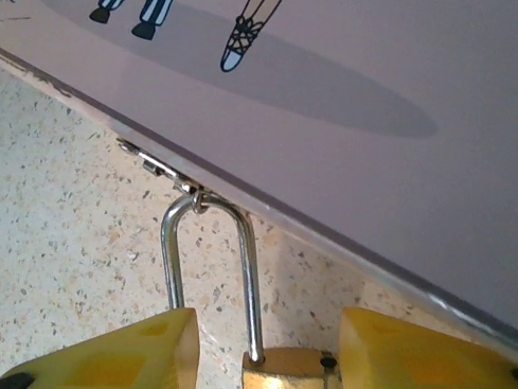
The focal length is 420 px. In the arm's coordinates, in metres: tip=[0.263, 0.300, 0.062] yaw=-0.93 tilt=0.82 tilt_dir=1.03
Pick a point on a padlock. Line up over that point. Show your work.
Padlock: at (292, 387)
Spot straight below the gripper: (328, 317)
Offset right in the picture: about -0.003 m
Offset up in the picture: about -0.017 m
Picture right, in the arm's axes = (cos(yaw), sin(yaw)) = (cos(-0.93), sin(-0.93)) = (0.598, -0.802)
Picture up, in the arm's axes = (-sin(yaw), cos(yaw)) = (0.802, 0.598)
Move = offset right * picture right + offset up * picture up = -0.003 * (0.598, -0.802) + (-0.017) * (0.802, 0.598) = (-0.015, -0.008) m
Target = tip + move = (0.263, 0.300) + (-0.015, -0.008) = (0.248, 0.292) m
Length of the move = sqrt((-0.015)^2 + (-0.008)^2) = 0.017 m
Lined up before the move (within 0.02 m)? 0.017 < 0.02, so yes
